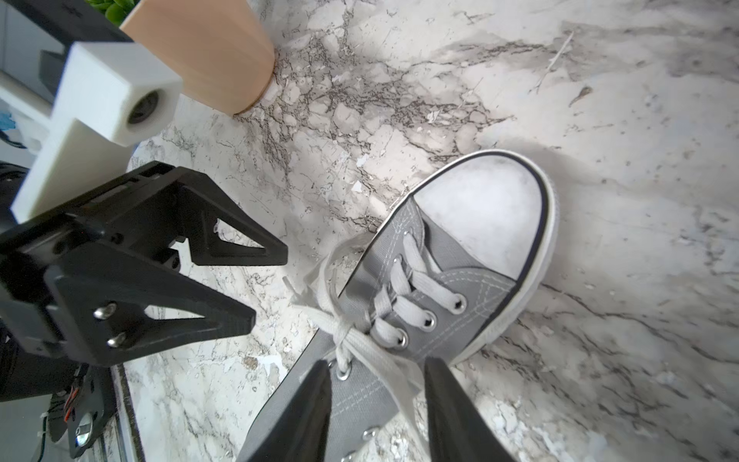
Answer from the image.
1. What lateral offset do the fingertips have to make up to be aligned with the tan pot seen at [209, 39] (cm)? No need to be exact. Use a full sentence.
Compared with the fingertips, the tan pot seen at [209, 39] sits off to the side by 16 centimetres to the left.
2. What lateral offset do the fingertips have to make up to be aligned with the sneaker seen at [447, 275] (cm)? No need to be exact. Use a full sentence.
Compared with the fingertips, the sneaker seen at [447, 275] sits off to the side by 4 centimetres to the right.
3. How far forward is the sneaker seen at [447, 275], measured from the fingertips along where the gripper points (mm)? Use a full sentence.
The approach depth from the fingertips to the sneaker seen at [447, 275] is about 42 millimetres.
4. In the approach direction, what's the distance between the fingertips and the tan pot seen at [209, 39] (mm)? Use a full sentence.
Only counting the approach direction, the tan pot seen at [209, 39] is forward of the fingertip plane by 233 millimetres.
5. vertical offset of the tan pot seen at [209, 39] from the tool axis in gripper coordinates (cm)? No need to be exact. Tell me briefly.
You'd move 13 centimetres up.
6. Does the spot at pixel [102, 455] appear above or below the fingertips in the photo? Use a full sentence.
The spot at pixel [102, 455] appears below the fingertips in the photo.
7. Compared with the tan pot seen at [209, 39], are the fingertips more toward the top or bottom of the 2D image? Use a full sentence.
The fingertips are closer to the bottom edge than the tan pot seen at [209, 39].
